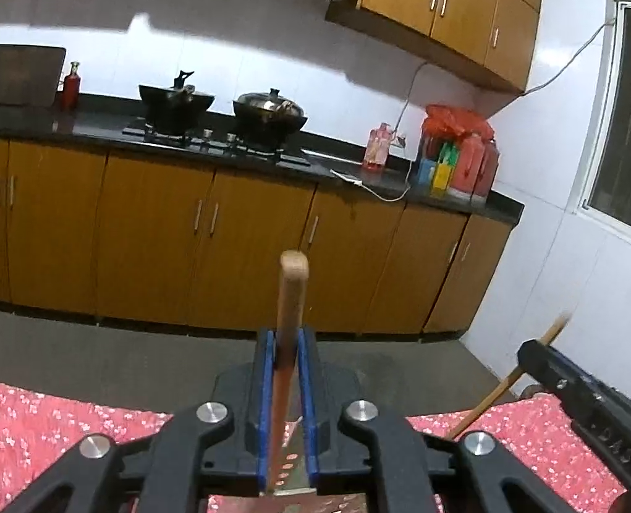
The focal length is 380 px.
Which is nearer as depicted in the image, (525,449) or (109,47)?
(525,449)

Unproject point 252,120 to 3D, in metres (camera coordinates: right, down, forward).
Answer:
(-0.251, -0.551, 1.459)

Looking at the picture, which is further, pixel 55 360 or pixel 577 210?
pixel 577 210

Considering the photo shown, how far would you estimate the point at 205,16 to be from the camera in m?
1.469

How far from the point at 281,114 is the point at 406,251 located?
79.9 centimetres

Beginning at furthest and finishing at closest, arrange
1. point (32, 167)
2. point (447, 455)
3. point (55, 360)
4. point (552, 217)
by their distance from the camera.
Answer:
point (552, 217)
point (55, 360)
point (32, 167)
point (447, 455)

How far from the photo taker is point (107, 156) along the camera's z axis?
3.583ft

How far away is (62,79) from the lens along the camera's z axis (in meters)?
1.335

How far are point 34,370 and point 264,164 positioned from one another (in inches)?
43.57

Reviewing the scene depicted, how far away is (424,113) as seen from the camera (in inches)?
81.01

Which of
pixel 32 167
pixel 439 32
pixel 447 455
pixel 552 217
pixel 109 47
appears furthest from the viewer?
pixel 552 217

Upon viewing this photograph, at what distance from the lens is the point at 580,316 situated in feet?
4.736

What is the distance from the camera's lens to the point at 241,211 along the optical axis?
1340mm

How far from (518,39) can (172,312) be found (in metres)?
2.242

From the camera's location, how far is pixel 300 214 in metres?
1.425

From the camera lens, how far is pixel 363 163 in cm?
198.0

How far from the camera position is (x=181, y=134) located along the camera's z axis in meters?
1.342

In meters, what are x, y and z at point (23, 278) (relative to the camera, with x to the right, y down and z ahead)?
(-1.116, 0.094, 1.142)

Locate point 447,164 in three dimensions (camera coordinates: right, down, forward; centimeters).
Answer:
(74.5, -50.7, 200.2)

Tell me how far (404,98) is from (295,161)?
0.911 metres

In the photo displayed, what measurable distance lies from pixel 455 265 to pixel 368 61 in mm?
1154

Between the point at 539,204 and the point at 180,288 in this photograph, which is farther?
the point at 539,204

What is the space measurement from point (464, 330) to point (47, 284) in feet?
7.058
